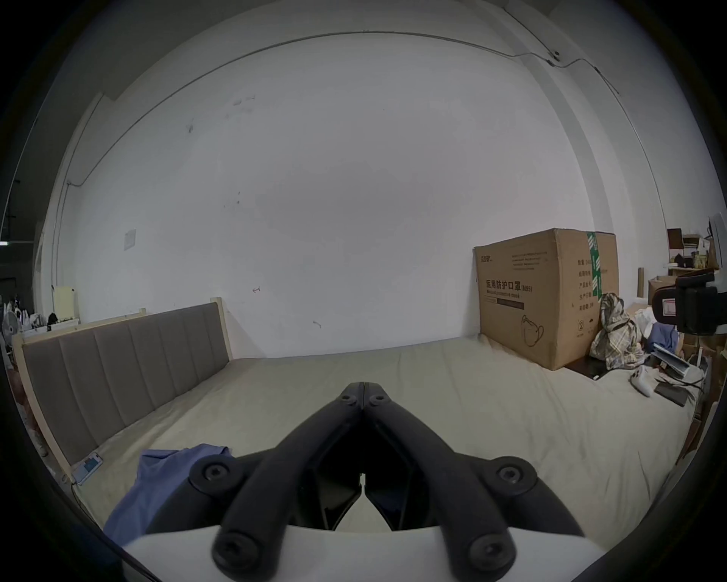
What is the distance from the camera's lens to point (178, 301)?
1.129 metres

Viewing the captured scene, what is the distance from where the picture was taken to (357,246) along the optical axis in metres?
1.106

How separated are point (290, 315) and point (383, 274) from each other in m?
0.556

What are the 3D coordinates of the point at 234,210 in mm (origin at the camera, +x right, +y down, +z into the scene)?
(-783, -493, 1091)

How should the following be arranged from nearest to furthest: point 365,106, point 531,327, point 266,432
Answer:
1. point 266,432
2. point 531,327
3. point 365,106

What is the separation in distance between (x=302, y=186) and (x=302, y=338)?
2.780 ft

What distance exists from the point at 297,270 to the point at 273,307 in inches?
9.84

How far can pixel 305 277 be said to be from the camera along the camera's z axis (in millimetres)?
1119

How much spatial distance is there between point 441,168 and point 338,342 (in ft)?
3.793

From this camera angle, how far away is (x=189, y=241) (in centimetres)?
110.2

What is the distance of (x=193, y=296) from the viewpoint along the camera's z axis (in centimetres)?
112.7

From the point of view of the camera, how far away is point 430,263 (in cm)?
111.1

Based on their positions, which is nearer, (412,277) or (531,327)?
(531,327)

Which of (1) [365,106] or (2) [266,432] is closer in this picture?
(2) [266,432]

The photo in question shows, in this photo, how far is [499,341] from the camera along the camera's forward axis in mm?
933

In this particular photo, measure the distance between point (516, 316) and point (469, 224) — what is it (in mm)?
585

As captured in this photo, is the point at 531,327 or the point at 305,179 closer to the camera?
the point at 531,327

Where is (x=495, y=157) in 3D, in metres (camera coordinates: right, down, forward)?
(0.850, -0.871, 1.047)

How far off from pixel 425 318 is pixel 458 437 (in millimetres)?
771

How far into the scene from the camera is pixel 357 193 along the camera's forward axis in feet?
3.558

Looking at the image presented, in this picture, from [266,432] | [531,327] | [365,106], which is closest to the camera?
[266,432]

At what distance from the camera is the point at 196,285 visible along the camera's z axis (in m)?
1.122

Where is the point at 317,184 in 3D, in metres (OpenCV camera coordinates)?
(-0.262, -0.598, 1.081)
